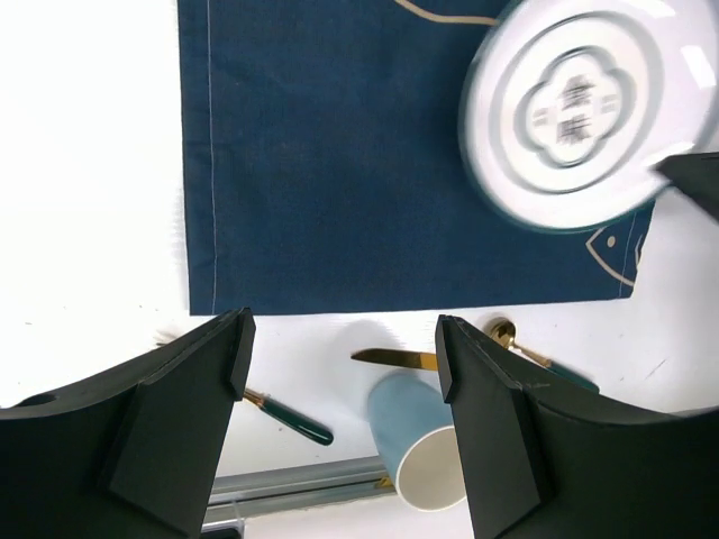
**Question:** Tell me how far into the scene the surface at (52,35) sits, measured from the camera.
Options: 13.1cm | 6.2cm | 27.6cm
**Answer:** 27.6cm

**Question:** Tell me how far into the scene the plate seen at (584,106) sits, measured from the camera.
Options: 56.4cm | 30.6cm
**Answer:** 30.6cm

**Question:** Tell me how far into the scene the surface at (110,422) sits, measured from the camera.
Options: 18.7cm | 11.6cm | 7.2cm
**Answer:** 7.2cm

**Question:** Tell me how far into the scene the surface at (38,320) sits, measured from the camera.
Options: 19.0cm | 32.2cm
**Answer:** 32.2cm

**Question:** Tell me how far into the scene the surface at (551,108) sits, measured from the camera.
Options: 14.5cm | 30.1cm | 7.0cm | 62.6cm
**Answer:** 30.1cm

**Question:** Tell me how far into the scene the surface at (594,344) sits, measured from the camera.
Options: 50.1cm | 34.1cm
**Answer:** 50.1cm

